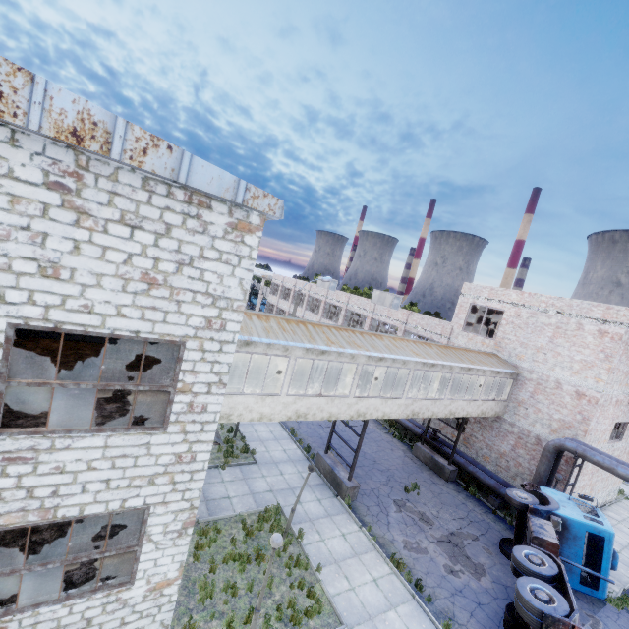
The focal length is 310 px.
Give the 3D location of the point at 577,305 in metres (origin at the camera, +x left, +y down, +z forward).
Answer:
(-14.86, -0.53, 17.78)

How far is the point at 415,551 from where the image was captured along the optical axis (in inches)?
517

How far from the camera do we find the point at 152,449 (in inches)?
275

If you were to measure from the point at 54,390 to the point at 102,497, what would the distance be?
4621 millimetres

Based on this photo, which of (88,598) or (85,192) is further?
(88,598)

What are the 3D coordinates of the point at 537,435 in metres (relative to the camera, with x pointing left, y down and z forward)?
(-13.03, 7.10, 18.41)

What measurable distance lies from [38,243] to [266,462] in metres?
14.5

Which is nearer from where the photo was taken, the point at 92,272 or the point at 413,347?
the point at 92,272

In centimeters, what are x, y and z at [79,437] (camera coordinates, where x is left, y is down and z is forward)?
(466, 244, 623)

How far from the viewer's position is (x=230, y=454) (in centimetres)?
1620

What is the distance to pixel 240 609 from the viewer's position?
925 centimetres

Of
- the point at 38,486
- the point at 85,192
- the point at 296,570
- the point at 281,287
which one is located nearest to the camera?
the point at 85,192

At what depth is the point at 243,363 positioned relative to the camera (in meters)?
14.2

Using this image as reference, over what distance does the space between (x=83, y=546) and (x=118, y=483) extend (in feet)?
16.7

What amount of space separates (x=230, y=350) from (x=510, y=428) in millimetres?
19811

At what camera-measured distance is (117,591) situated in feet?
24.1

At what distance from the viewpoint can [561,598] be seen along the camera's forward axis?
29.8 ft

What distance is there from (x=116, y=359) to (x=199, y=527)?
7271 mm

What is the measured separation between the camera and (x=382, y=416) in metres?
14.4

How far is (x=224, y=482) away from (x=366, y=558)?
22.0 ft

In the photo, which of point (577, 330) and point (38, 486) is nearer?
point (38, 486)

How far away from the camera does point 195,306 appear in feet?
22.2

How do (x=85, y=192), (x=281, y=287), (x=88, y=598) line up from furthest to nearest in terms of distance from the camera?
(x=281, y=287) → (x=88, y=598) → (x=85, y=192)
